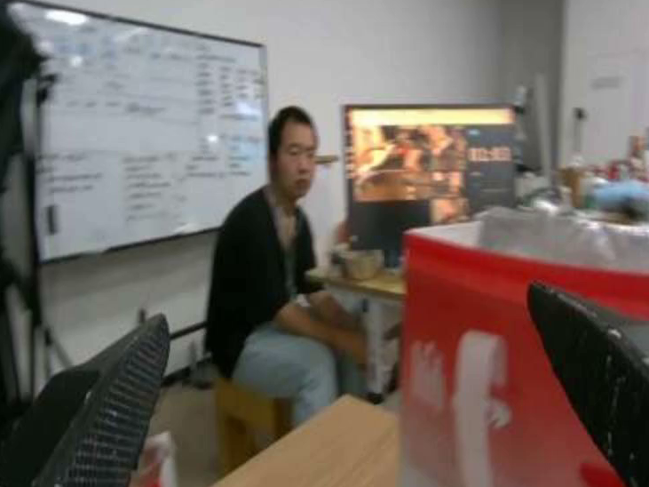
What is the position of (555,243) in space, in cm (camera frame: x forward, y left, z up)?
(44.2, -23.2, 0.0)

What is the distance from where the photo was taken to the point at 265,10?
3.011 metres

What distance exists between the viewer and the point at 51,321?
7.048 ft

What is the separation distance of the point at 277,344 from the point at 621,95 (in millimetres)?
5058

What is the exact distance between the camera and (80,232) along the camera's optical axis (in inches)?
81.17

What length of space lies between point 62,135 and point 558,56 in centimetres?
551.8

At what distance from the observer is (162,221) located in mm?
2386

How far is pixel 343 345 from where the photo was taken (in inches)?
63.52

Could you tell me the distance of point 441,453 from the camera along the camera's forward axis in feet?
1.127

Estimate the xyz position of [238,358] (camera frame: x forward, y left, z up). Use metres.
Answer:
(1.716, 0.348, -0.348)

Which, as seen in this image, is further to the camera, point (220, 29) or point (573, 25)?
point (573, 25)

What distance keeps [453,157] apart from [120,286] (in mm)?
1878

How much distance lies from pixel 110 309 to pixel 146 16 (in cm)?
123.1

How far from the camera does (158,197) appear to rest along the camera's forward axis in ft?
7.766

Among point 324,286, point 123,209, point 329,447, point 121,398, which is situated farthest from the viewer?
point 123,209

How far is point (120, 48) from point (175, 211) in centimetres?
68.3

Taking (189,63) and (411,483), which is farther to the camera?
(189,63)

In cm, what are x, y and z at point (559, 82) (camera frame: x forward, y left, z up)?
(546.0, -287.8, 147.6)

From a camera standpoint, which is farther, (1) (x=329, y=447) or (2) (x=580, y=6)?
(2) (x=580, y=6)

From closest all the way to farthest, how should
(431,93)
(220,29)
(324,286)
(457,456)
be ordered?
1. (457,456)
2. (324,286)
3. (220,29)
4. (431,93)

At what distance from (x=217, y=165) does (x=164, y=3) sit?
0.734m

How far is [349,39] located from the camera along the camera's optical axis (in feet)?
12.080

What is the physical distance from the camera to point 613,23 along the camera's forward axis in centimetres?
498.1
